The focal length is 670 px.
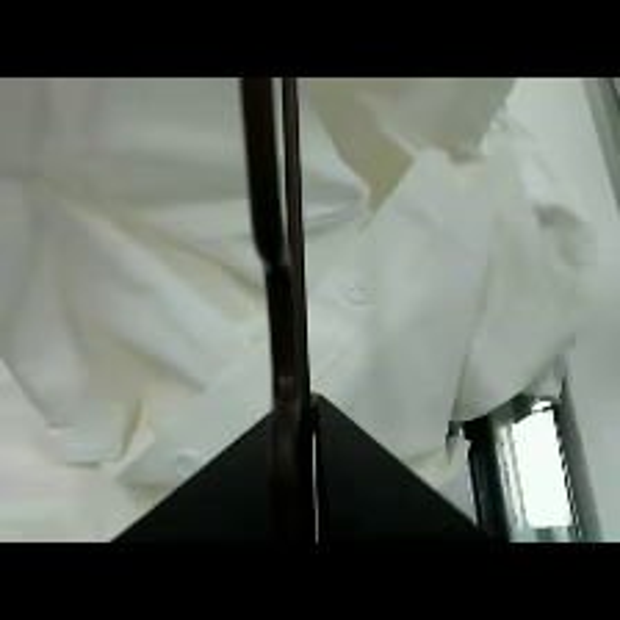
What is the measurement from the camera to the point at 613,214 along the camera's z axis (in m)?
0.394

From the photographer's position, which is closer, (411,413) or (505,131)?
(411,413)

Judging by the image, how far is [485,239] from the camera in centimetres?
31.7

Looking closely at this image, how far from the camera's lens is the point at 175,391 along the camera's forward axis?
0.298 meters

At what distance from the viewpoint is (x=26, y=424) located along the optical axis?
0.286m

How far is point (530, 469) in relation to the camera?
1.061 feet

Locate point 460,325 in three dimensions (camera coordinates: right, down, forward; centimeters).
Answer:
(7.6, 0.2, 29.4)

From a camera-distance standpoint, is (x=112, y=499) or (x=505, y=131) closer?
(x=112, y=499)

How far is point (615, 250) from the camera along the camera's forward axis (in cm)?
38.4

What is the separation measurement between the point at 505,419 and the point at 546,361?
42mm

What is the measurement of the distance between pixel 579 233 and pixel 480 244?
106 millimetres

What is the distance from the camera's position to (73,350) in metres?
0.300

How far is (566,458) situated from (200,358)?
0.187m

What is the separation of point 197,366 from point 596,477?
0.203 m

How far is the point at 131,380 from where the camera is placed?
0.300m

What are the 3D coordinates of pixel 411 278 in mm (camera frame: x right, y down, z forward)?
(52, -18, 284)

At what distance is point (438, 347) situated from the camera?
0.285m

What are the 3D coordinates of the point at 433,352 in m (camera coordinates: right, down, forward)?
(0.061, 0.014, 0.283)

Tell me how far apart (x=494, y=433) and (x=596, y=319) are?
3.74 inches

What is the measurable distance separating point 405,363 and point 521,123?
21.5 centimetres
